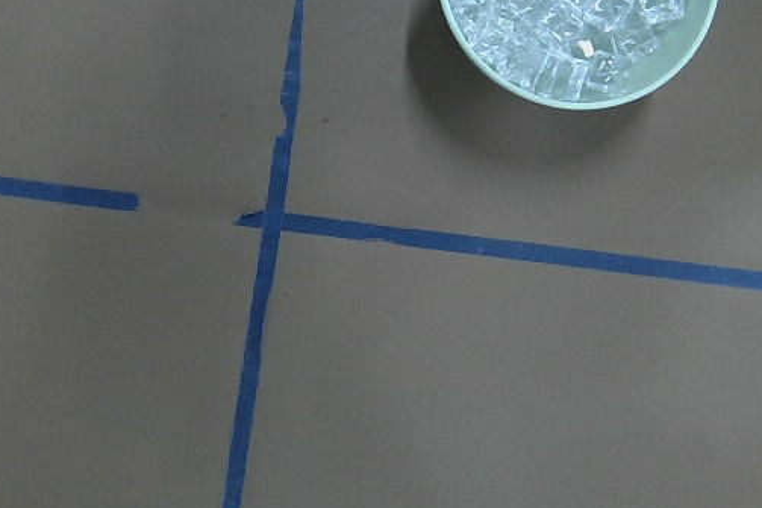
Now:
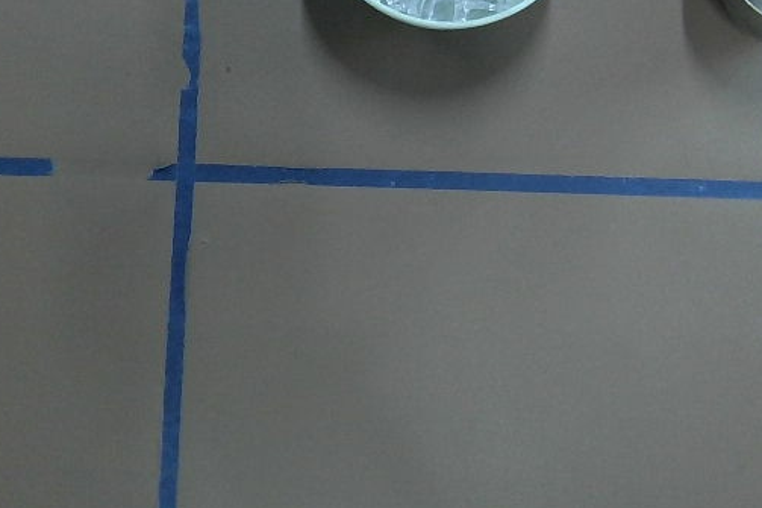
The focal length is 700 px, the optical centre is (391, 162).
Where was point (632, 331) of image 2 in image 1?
[708, 422]
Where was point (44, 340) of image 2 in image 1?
[114, 378]
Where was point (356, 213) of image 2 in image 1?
[441, 277]
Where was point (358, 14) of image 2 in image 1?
[460, 76]
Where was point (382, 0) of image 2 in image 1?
[495, 70]
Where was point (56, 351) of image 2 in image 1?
[126, 390]
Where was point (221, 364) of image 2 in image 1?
[292, 419]
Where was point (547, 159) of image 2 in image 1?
[638, 241]
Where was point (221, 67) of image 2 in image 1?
[318, 117]
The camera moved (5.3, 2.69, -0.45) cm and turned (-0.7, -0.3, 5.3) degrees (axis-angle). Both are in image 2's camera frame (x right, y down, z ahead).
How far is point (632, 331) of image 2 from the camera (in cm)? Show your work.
In image 1: (708, 422)
Lens distortion: small
With the camera's turn undone = (708, 422) rotated by (0.7, 0.3, -5.3) degrees = (733, 383)
Parallax in x = 733 - 632 = 101 px
Pixels from centre = 733 - 391 = 342 px
Depth = (focal length * move right - pixels from centre * move ahead) / parallax = (700 * 5.3 - 342 * (-0.45)) / 101 = (3710 - (-153.9)) / 101 = 3863.9 / 101 = 38.3 cm
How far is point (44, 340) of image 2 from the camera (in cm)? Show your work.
In image 1: (114, 378)
Lens distortion: small
With the camera's turn undone = (114, 378) rotated by (0.7, 0.3, -5.3) degrees = (140, 393)
Parallax in x = 140 - 44 = 96 px
Pixels from centre = 140 - 391 = -251 px
Depth = (focal length * move right - pixels from centre * move ahead) / parallax = (700 * 5.3 - (-251) * (-0.45)) / 96 = (3710 - 112.95) / 96 = 3597.05 / 96 = 37.5 cm
